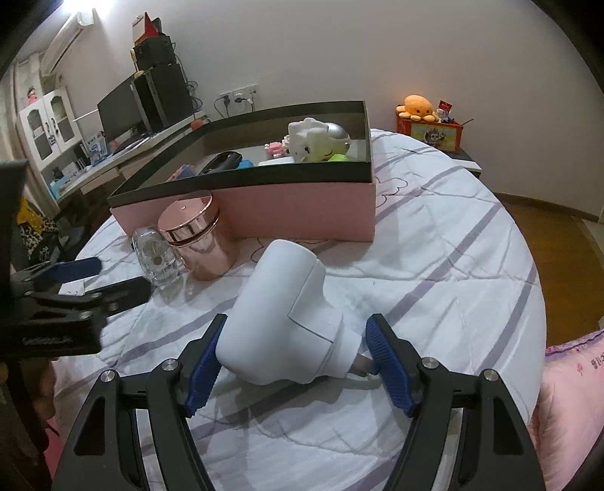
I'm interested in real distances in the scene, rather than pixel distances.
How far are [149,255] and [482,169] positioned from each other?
5.603ft

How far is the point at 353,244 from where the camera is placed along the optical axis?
156 mm

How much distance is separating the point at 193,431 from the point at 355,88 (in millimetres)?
1356

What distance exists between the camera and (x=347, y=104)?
0.897 feet

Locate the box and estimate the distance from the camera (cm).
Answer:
(287, 212), 15.5 cm

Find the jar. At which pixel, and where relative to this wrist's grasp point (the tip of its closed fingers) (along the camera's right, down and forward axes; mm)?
(157, 261), offset (-111, -35, 29)

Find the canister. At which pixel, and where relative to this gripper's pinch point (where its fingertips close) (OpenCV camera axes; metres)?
[200,242], offset (-0.063, -0.047, 0.011)

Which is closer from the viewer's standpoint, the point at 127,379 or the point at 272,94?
the point at 127,379

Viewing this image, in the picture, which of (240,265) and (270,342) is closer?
(270,342)

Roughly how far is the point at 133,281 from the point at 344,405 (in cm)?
13.5

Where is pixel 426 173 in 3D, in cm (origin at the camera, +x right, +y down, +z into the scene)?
(13.5, -9.0, 20.6)

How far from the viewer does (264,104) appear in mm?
1093

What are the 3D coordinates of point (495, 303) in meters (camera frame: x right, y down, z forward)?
(0.117, 0.027, 0.100)

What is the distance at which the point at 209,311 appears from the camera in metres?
0.139

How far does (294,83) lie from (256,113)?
971mm

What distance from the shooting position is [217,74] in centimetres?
95.7

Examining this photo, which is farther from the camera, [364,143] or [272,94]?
[272,94]

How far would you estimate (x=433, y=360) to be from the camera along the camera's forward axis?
69mm

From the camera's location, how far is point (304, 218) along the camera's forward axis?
0.156 metres

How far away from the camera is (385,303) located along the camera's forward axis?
0.119 m
